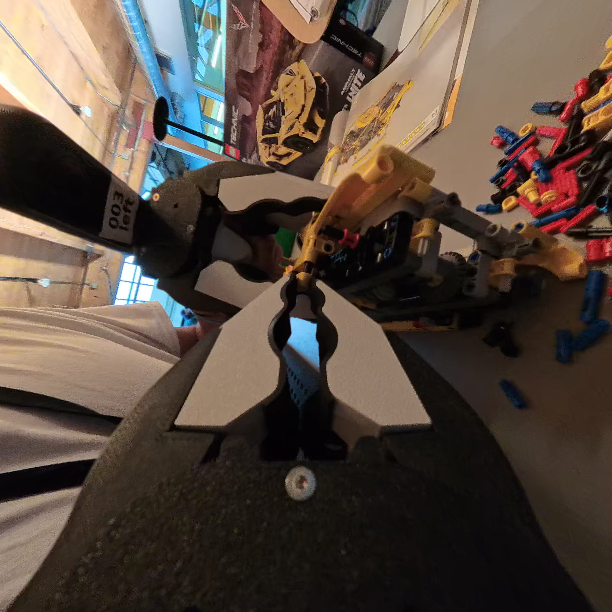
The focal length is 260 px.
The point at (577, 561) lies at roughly 10.5 cm from the camera.
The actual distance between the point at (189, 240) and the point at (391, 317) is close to 15.6 cm.
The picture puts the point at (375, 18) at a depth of 223.3 cm.
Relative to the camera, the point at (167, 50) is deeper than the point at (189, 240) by 422.7 cm.
